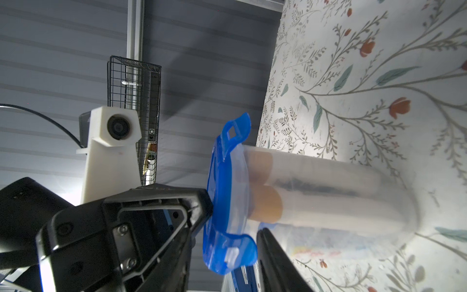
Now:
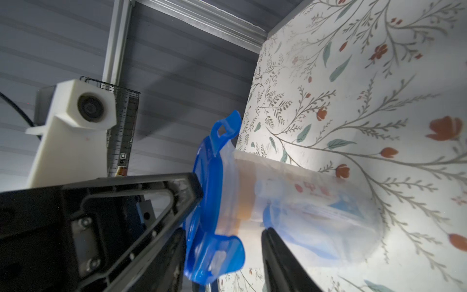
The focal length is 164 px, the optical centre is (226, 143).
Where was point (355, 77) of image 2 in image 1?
out of view
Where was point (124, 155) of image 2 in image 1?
[152, 131]
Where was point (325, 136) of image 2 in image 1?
[373, 72]
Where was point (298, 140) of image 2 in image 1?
[336, 88]
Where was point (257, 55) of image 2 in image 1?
[279, 13]
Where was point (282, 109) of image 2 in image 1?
[314, 61]
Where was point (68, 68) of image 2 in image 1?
[96, 56]
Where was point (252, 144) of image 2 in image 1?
[280, 110]
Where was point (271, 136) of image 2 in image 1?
[301, 95]
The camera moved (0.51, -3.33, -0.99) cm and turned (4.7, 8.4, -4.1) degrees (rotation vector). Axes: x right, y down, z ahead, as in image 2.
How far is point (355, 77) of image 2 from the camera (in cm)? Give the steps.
Same point in image 1: out of view, so can't triangulate
Depth ≈ 17.5 cm
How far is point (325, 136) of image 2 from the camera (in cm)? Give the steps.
Same point in image 1: (373, 72)
Lens distortion: small, but non-square pixels can throw off triangulation
Depth ≈ 19.7 cm
